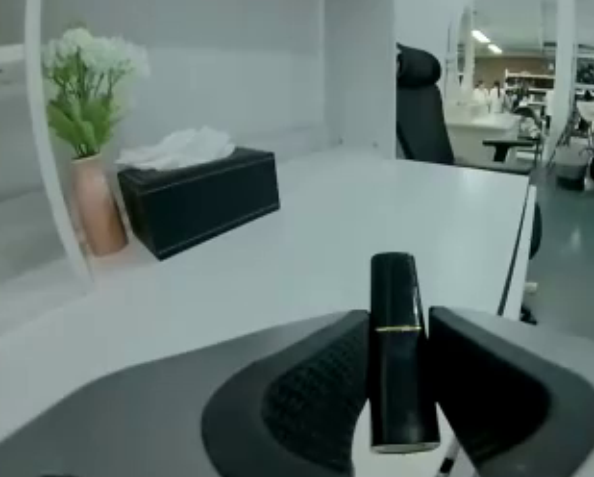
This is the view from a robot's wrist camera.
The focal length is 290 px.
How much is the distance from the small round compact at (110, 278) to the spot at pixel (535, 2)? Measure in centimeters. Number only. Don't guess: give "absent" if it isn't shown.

absent

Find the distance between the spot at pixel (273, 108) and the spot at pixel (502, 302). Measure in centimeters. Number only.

66.6

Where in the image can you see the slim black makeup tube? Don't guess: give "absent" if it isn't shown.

(396, 343)

